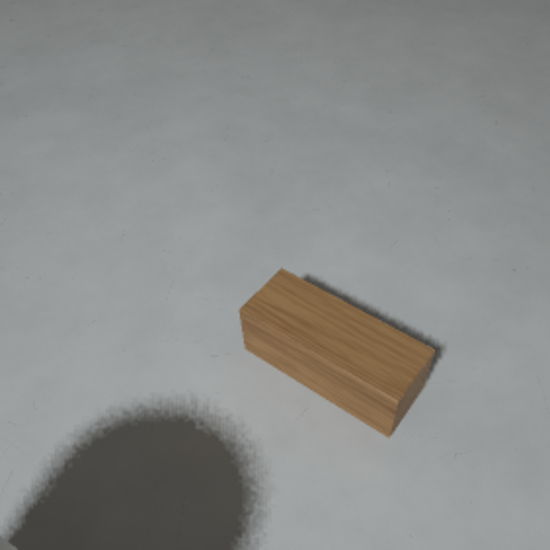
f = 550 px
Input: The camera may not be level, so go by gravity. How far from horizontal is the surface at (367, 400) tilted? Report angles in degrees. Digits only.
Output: 90
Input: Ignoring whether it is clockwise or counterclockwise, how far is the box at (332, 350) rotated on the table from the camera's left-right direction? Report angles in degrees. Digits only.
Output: 38
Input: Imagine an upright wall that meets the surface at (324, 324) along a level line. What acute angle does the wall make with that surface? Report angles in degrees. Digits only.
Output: 90
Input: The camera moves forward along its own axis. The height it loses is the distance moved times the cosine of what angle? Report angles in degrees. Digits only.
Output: 43
